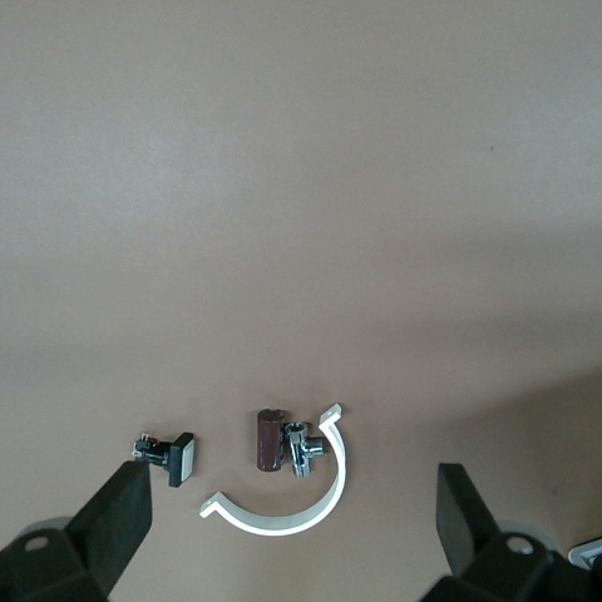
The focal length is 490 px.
Operator: Range to the clamp? Give it in centimeters. Number only.
Robot: 54.8
Operator: How far laterally do the gripper fingers have to travel to be aligned with the small square black-and-white button? Give it in centimeters. Number only. Positive means right.
Robot: -15.0
Operator: Relative to the TCP, is the clamp off to the right? True or false?
Robot: False.
Operator: Under 20 cm from my fingertips to the metal fitting? True or false?
Robot: False.
Operator: How far ahead of your fingertips is the small square black-and-white button, counting only the way the gripper faces? Give it in centimeters. Number only.
Robot: 34.4
